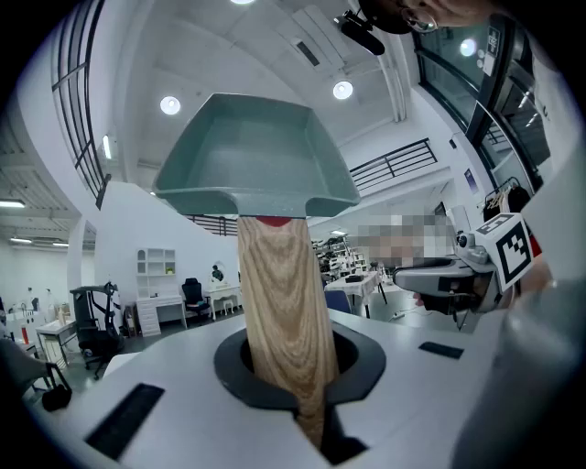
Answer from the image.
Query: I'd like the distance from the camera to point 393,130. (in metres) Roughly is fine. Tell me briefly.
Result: 3.2 m.
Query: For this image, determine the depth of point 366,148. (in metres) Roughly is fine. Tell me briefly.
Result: I'd say 3.8 m.
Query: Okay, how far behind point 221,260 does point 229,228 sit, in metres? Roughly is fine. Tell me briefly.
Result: Point 229,228 is farther by 2.0 m.
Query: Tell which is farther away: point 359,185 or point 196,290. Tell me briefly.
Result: Probably point 359,185.
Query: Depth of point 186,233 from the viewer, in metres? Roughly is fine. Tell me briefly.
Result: Depth: 3.3 m.
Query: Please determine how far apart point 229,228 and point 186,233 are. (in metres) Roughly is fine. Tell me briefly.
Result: The distance is about 2.8 m.
